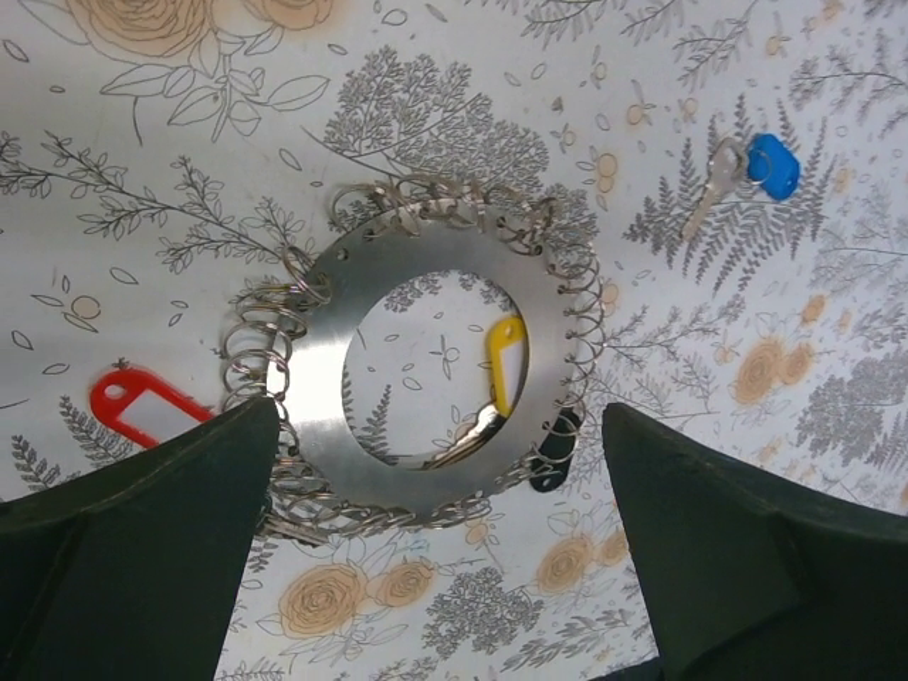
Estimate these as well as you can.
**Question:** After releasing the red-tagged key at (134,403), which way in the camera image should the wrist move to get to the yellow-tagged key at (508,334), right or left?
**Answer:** right

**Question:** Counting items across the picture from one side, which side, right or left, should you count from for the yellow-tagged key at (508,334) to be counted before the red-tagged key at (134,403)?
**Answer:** right

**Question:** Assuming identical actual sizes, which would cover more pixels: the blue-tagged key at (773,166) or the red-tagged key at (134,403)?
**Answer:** the red-tagged key

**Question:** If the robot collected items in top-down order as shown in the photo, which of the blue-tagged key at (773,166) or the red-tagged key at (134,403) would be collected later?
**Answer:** the red-tagged key

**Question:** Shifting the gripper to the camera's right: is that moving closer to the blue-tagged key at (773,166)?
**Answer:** yes

